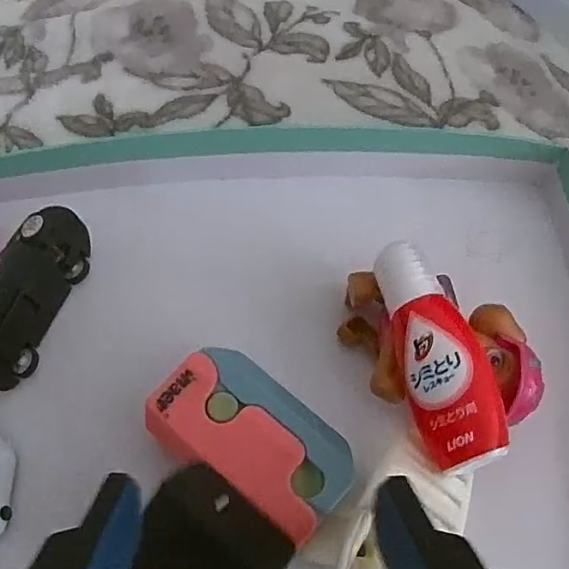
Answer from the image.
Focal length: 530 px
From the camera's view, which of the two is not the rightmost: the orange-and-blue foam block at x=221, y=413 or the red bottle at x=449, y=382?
The orange-and-blue foam block
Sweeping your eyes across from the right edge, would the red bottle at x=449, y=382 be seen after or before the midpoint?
Before
